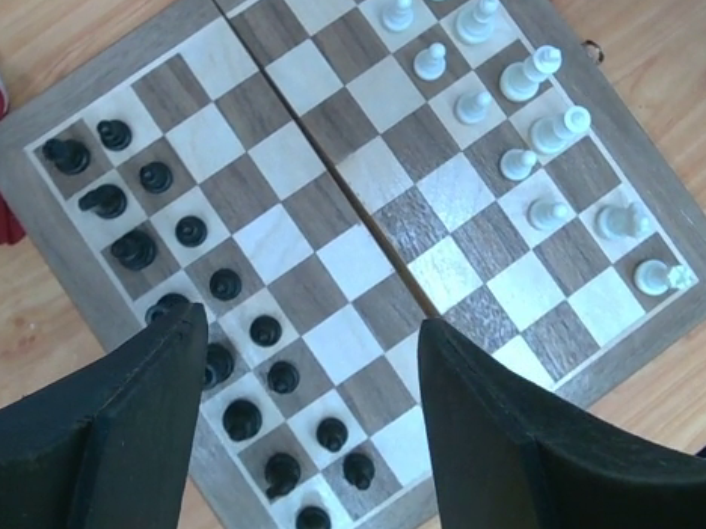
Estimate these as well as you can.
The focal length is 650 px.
[INFO] range to the spot at pixel x=258, y=58 (mm): 325
[INFO] range to the spot at pixel x=284, y=160 (mm): 326
[INFO] range to the spot at pixel x=133, y=85 (mm): 320
[INFO] range to the spot at pixel x=691, y=165 (mm): 371
